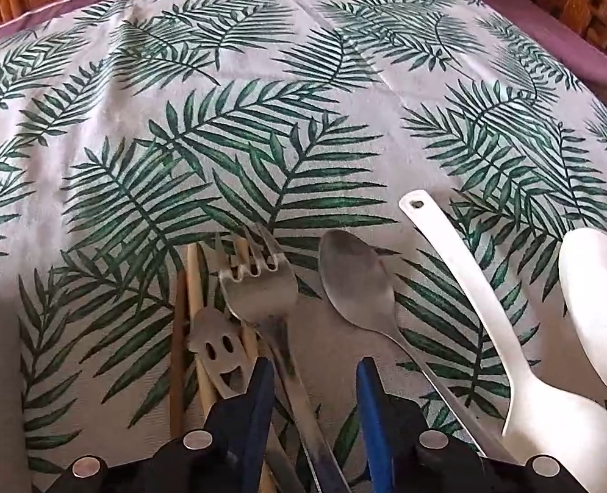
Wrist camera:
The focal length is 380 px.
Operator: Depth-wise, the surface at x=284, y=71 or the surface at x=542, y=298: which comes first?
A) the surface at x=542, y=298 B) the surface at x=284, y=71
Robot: A) the surface at x=542, y=298
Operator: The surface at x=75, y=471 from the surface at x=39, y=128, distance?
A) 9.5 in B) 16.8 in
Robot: A) 9.5 in
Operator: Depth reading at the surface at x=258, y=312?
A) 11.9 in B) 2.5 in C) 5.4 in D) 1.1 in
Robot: C) 5.4 in
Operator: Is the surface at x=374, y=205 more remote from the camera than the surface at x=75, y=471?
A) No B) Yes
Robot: B) Yes
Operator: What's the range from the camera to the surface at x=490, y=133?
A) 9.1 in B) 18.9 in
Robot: A) 9.1 in
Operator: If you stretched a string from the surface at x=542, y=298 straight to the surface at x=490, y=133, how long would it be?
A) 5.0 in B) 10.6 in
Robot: A) 5.0 in
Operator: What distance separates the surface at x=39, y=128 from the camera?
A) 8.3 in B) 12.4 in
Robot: A) 8.3 in
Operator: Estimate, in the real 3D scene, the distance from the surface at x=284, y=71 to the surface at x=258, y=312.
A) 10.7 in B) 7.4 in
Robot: B) 7.4 in
